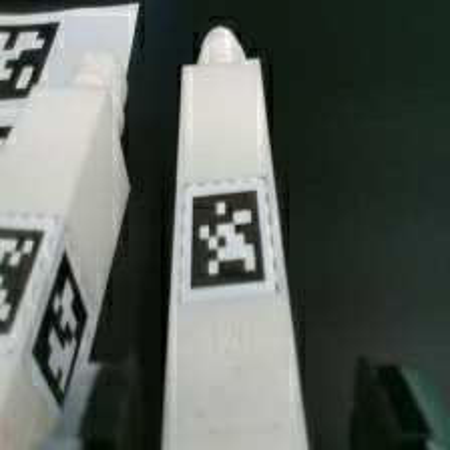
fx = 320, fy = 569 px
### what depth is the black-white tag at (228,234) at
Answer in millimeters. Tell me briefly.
The depth of the black-white tag at (228,234) is 85 millimeters.

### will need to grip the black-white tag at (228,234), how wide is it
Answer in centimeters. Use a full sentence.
Side to side, the width of the black-white tag at (228,234) is about 2.3 centimeters.

